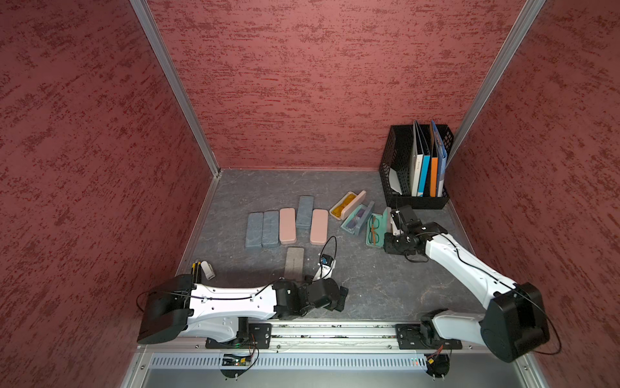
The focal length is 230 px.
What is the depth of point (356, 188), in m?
1.167
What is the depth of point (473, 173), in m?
1.010
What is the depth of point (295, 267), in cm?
86.9
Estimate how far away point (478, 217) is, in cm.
98.2
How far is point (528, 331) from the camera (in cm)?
42.7
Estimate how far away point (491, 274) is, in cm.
46.5
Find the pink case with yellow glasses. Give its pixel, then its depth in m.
(348, 204), 0.993 m
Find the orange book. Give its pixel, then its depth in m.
(433, 163), 0.893 m
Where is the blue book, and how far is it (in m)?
(442, 159), 0.859 m
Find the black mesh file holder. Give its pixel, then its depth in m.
(395, 170), 1.215 m
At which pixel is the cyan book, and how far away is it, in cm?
(424, 181), 96.4 cm
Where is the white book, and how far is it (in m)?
(416, 164), 0.897 m
